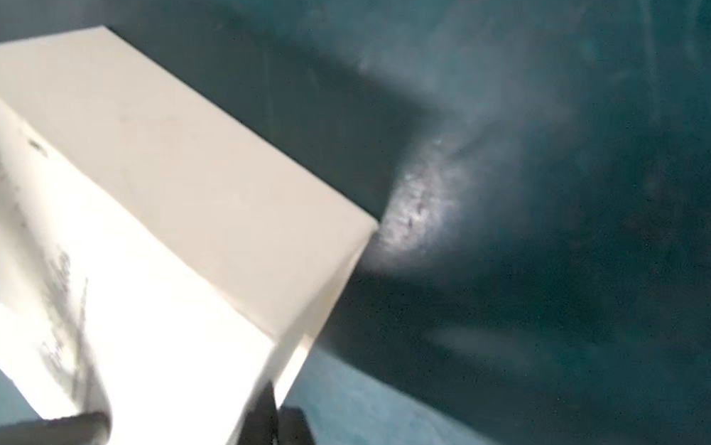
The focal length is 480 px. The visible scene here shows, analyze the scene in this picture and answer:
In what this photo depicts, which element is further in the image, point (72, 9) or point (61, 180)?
point (72, 9)

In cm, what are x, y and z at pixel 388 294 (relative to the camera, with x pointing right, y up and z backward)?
(0.5, -1.3, -9.9)

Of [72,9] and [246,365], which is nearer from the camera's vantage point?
[246,365]

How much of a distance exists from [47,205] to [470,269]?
0.248ft

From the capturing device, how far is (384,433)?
114 mm

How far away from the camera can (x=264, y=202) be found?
0.08m

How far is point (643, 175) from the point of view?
0.07m

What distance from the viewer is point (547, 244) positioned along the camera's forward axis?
8.4cm

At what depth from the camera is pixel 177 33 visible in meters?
0.09

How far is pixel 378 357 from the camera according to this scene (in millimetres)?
106

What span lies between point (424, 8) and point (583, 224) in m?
0.04

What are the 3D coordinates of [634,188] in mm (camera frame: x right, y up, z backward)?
(37, 5, -76)

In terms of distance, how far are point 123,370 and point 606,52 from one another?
0.296ft

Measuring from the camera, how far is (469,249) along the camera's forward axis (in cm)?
8.9

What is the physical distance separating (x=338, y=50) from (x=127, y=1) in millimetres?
52

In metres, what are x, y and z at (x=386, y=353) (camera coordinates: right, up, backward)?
(0.005, -0.025, -0.105)

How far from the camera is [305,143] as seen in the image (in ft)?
0.30

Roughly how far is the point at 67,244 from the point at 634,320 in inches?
3.64

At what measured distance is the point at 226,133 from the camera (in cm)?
9.2

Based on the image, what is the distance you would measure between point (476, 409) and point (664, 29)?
67 mm
